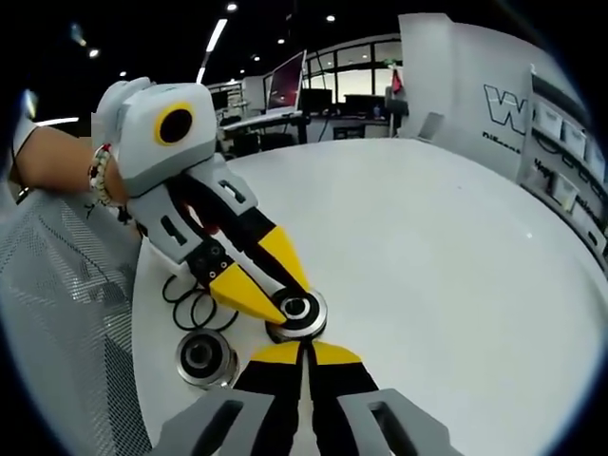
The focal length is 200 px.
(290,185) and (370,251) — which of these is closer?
(370,251)

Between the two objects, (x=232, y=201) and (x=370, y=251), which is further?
(x=370, y=251)

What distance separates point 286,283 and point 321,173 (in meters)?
0.30

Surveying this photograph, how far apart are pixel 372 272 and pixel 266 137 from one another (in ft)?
8.83

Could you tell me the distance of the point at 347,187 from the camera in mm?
323

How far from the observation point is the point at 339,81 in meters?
3.05

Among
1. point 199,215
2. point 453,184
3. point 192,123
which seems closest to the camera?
point 192,123

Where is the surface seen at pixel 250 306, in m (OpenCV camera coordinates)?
(-0.031, 0.035, 0.104)

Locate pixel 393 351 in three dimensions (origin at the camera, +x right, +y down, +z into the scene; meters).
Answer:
(0.061, 0.075, 0.116)

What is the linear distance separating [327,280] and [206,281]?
102mm

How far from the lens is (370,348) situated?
0.12 m

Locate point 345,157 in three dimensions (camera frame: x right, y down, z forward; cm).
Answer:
(10.1, -22.2, 48.3)

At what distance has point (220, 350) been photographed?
102 mm

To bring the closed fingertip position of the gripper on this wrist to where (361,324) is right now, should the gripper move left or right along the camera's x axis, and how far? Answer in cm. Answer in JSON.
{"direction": "right", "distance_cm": 3.6}

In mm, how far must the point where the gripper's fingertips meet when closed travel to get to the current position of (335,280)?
57

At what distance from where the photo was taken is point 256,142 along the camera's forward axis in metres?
2.90

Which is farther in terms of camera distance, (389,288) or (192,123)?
(389,288)

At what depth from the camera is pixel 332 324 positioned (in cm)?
13.7

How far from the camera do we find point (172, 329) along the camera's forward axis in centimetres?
12.9

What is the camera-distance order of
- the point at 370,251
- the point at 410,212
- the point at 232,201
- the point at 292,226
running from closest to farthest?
1. the point at 232,201
2. the point at 370,251
3. the point at 292,226
4. the point at 410,212

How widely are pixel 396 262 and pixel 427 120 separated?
241.1cm

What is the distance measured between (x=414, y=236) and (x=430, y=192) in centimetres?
17.2

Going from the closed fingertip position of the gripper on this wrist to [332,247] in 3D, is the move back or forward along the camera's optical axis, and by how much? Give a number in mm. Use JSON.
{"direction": "forward", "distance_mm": 79}

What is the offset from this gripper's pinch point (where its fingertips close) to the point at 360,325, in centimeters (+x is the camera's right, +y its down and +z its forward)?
(3.6, -0.1, 0.9)

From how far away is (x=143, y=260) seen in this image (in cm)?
19.5

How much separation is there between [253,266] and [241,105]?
14.935 ft

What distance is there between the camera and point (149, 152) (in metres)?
0.08
